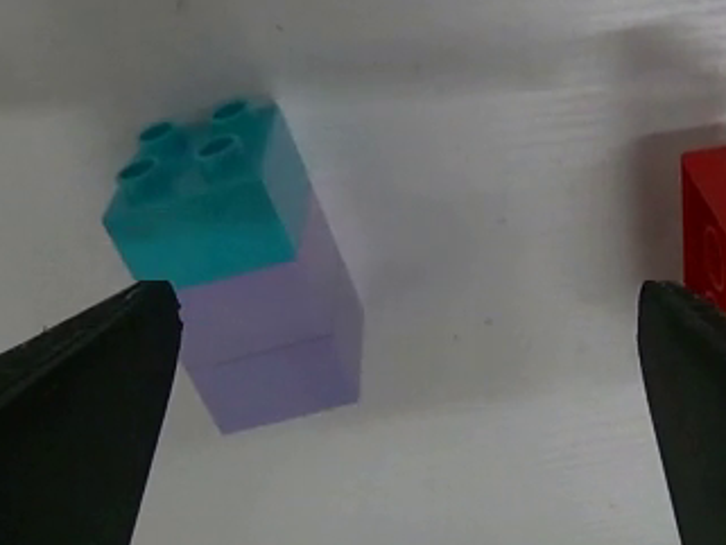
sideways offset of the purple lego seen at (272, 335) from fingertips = left by 2.7 centimeters
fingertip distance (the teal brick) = 4.2 centimeters
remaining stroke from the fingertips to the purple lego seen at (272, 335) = 1.0 centimeters
